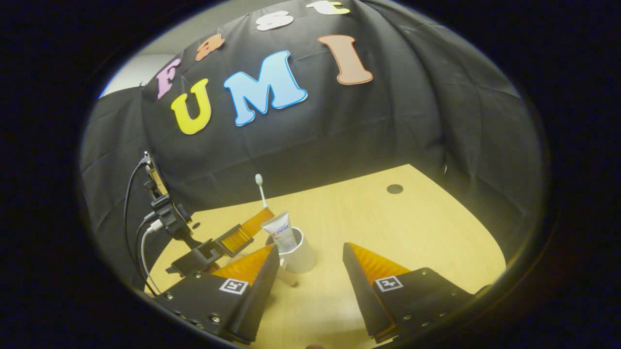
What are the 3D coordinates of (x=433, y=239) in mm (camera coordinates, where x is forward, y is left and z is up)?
(226, -255, -144)

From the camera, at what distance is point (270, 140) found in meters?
0.61

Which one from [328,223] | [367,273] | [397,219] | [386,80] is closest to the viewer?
[367,273]

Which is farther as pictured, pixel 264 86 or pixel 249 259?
pixel 264 86

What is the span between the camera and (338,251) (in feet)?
0.97

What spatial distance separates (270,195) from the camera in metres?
0.72

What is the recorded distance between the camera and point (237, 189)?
0.72 metres

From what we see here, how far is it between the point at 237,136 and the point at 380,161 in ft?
2.09

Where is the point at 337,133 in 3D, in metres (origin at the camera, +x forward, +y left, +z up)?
(0.577, -0.105, 0.204)

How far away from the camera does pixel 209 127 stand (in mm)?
599

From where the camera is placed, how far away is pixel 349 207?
0.42 m

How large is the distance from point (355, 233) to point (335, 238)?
49 millimetres

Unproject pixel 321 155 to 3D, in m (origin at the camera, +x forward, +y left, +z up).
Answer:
(0.622, -0.044, 0.109)

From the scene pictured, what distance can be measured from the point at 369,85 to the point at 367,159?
1.169 feet

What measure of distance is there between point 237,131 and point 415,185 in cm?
72.4

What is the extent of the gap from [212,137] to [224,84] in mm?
304

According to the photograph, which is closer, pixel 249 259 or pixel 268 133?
pixel 249 259

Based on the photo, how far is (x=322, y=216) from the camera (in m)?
0.42

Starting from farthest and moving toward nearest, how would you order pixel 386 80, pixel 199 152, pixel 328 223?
1. pixel 199 152
2. pixel 386 80
3. pixel 328 223

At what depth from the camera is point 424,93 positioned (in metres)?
0.43

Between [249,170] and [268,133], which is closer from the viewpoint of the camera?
[268,133]

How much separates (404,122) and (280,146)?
21.10 inches

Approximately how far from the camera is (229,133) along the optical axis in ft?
2.00
